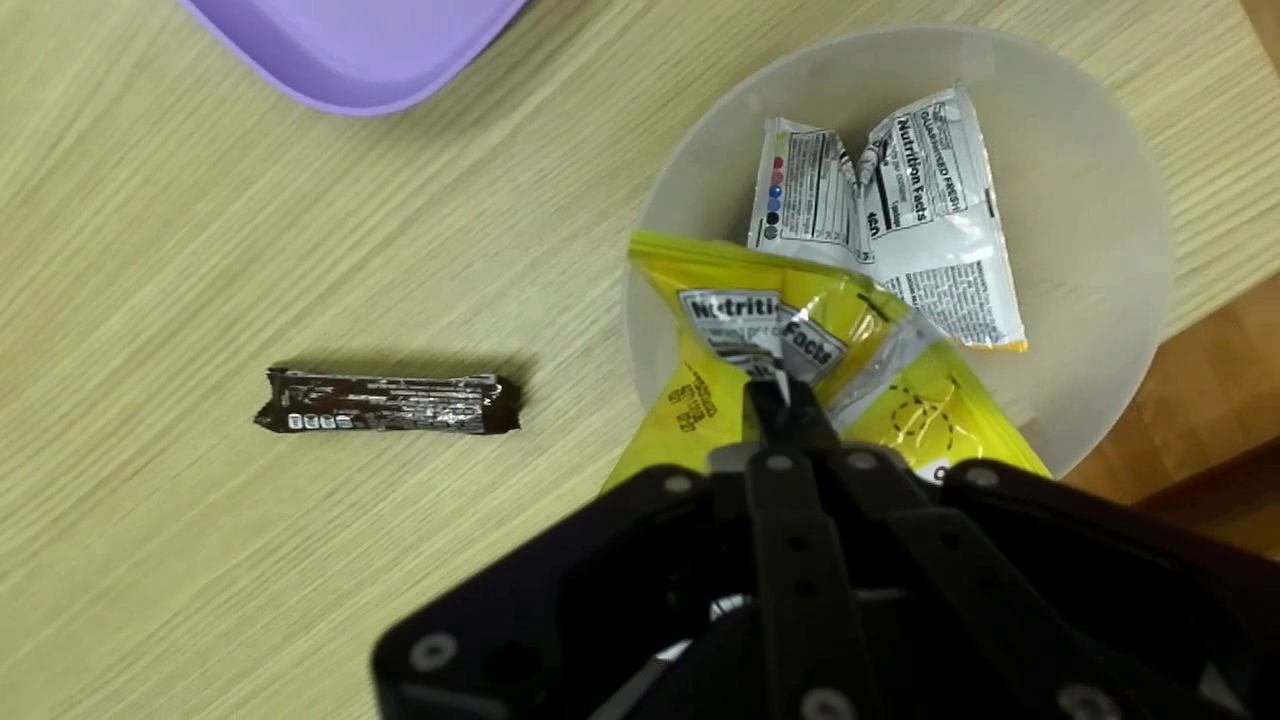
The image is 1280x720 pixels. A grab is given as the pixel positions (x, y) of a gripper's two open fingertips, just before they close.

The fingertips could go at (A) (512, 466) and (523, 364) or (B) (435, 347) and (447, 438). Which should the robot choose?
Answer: B

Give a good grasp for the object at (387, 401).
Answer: [[386, 348], [397, 433]]

